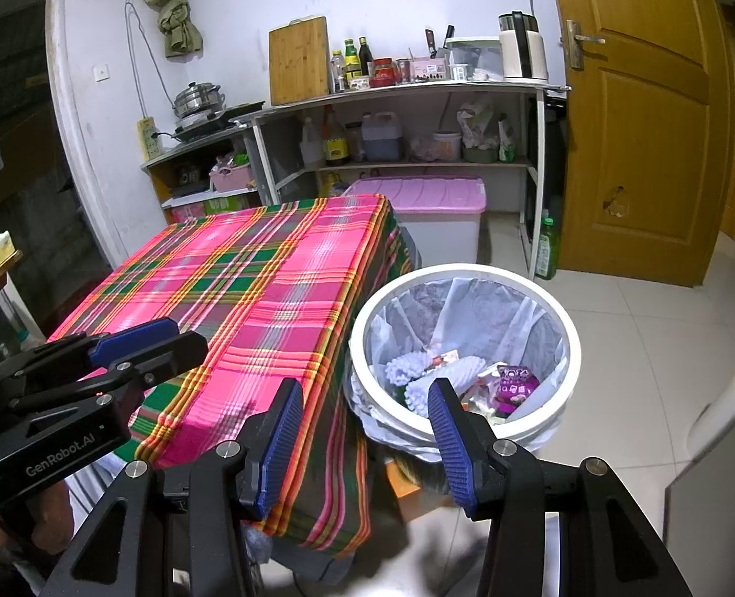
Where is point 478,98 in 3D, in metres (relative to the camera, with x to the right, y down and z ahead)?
(0.402, -0.723, 0.952)

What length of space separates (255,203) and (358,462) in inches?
50.13

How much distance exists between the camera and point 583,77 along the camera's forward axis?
68.8cm

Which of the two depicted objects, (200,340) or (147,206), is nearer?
(200,340)

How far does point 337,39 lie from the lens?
1104mm

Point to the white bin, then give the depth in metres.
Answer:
(570, 332), 0.291 metres

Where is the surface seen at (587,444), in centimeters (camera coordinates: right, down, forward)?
(53.9, 35.1, 59.0)

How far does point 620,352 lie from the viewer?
2.536 ft

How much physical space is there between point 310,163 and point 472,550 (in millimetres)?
1515

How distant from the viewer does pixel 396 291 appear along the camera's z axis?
39.1cm

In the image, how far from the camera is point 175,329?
17.0cm

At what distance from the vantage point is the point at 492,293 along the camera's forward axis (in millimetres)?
398

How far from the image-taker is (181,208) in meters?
1.43

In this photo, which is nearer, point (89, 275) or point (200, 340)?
point (200, 340)

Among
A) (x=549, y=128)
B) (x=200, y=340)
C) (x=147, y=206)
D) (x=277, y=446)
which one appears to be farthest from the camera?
(x=147, y=206)

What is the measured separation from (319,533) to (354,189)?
1.21 meters

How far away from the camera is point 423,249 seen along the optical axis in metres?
1.11

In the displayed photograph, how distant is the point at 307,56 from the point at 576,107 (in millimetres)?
1141
